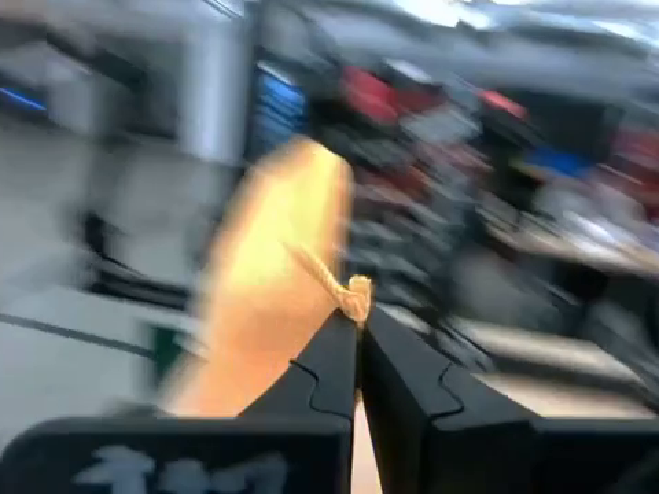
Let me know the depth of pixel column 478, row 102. The depth is 669 mm.
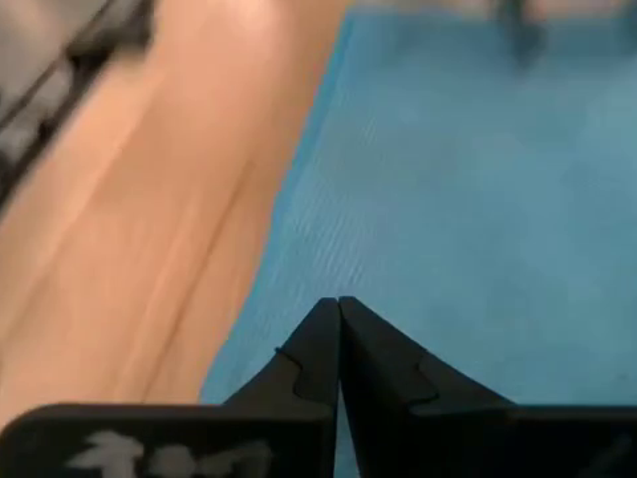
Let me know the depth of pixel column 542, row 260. The depth is 127 mm.
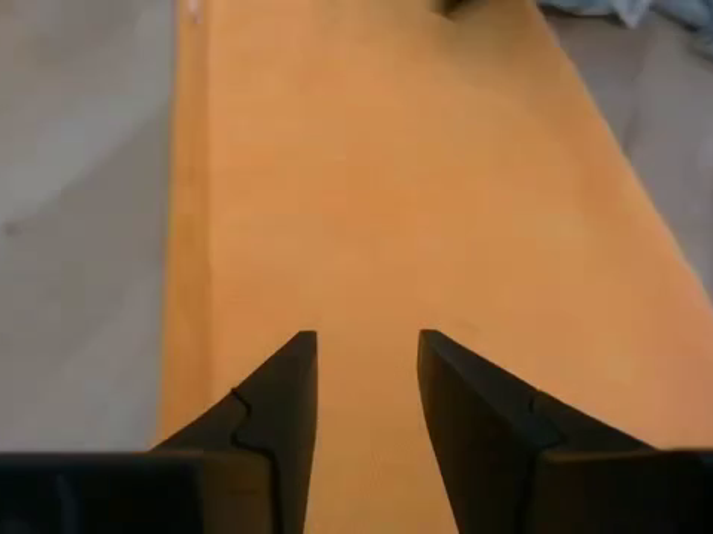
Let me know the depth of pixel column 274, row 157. The depth is 194 mm.
